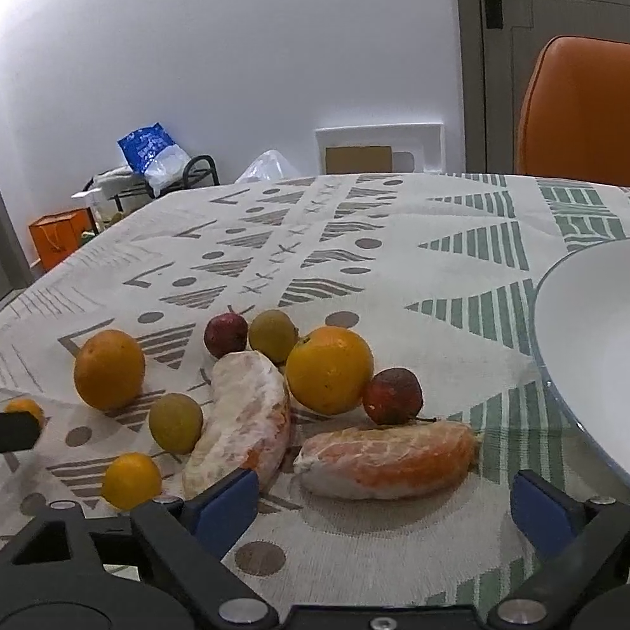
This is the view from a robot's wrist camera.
Q1. Someone wants to drag the peeled pomelo segment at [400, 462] to the small yellow fruit at [132, 479]. Do they drag it right or left in the picture?
A1. left

Q2. Hey, can you tell me if the peeled pomelo segment is narrower than 1 centimetre? Return a boolean.
A2. false

